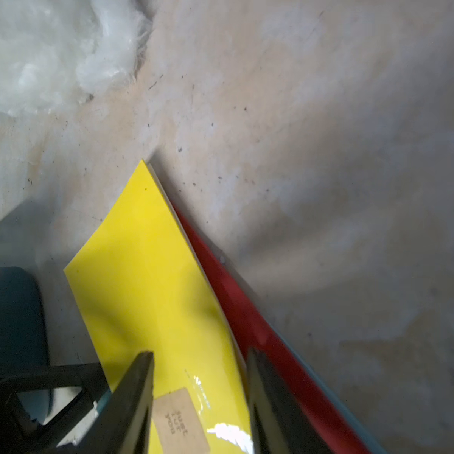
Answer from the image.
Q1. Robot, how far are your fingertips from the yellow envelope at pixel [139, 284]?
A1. 0.055 metres.

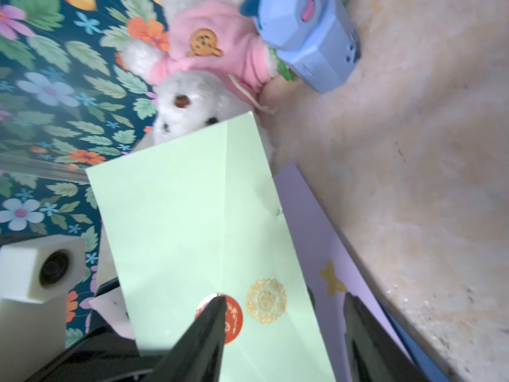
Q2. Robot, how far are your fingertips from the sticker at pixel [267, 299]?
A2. 0.034 metres.

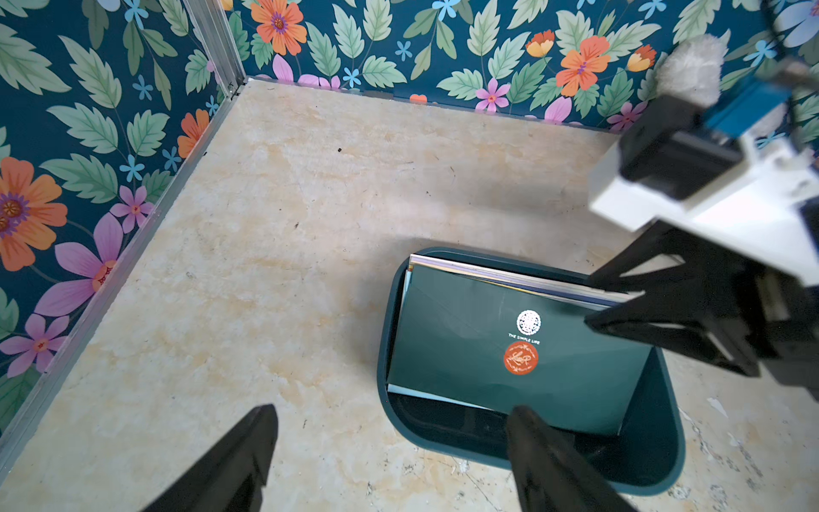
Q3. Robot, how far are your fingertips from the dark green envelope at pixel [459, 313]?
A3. 0.151 metres.

